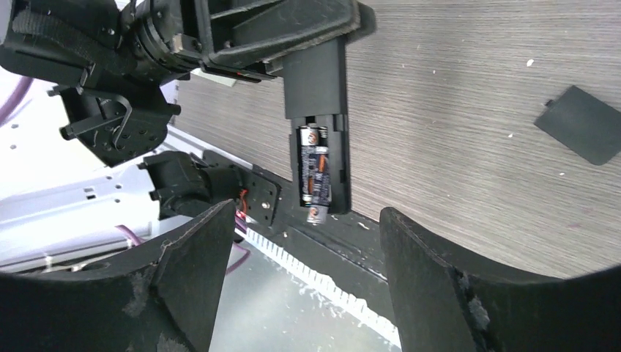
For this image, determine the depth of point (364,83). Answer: 36.7 centimetres
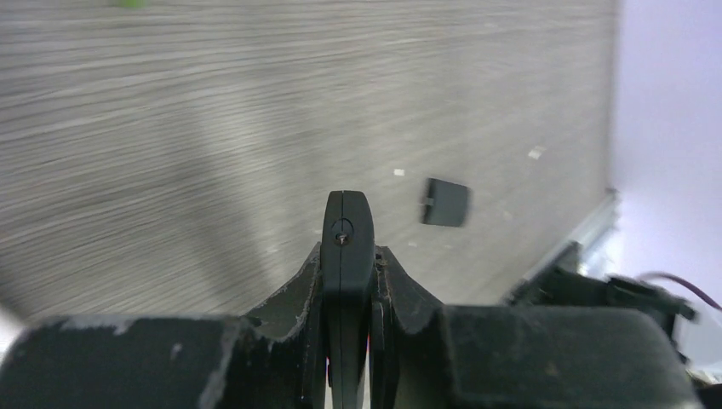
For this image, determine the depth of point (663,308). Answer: 38.1 centimetres
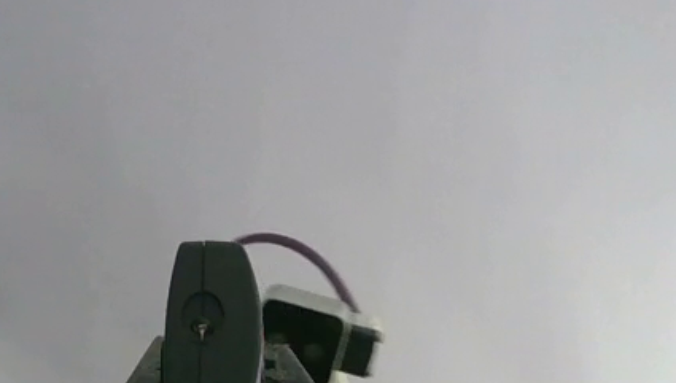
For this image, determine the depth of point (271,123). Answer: 82.4 centimetres
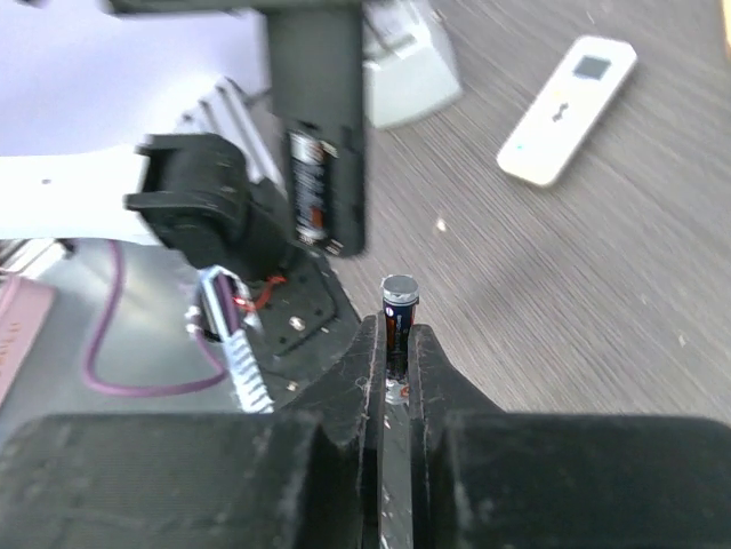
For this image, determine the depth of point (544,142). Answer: 36.5 centimetres
